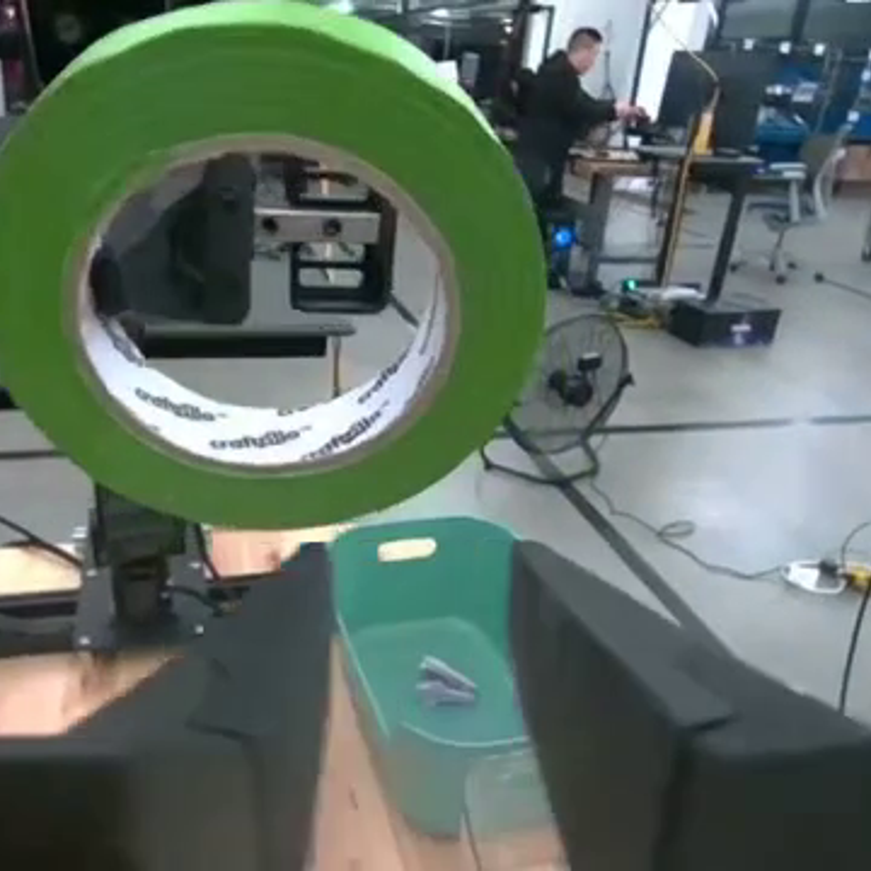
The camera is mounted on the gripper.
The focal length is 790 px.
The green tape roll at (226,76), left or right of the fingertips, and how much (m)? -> I'd say 0.032 metres to the left.
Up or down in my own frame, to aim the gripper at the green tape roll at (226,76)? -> It's up.
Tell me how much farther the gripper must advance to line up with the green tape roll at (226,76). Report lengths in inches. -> Around 2.1 inches to go.
